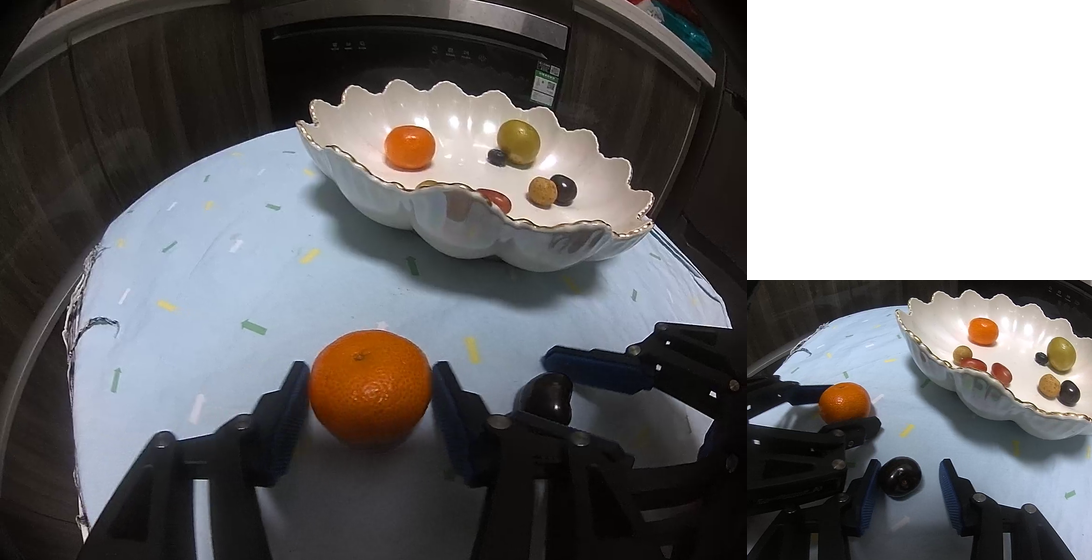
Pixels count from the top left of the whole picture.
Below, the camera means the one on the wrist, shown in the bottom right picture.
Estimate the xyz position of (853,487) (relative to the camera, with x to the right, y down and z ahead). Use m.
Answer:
(-0.033, 0.035, 0.083)

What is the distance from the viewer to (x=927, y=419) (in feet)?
0.520

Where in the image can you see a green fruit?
(1061, 353)

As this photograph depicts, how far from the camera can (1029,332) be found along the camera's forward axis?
23.1cm

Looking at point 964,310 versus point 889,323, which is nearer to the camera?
point 964,310

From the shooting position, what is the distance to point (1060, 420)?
77 mm

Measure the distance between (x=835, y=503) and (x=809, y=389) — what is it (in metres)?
0.112

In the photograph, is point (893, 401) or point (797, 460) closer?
point (797, 460)

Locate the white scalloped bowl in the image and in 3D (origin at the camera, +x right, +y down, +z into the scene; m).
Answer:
(1008, 404), at (0.051, -0.008, 0.093)

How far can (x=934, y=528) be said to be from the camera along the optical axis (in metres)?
0.102

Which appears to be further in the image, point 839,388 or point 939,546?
point 839,388

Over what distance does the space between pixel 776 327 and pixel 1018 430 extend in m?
0.615

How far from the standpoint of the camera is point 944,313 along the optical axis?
23.4 cm

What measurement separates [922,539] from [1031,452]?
114 mm

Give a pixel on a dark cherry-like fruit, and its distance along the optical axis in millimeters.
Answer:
(899, 476), 104 millimeters

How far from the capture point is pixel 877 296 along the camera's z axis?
468 mm

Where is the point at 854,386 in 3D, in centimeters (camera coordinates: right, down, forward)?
(-5.5, -2.9, 14.3)

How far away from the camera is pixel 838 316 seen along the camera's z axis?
17.71 inches

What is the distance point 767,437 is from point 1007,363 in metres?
0.249

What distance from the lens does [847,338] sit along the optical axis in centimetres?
26.4
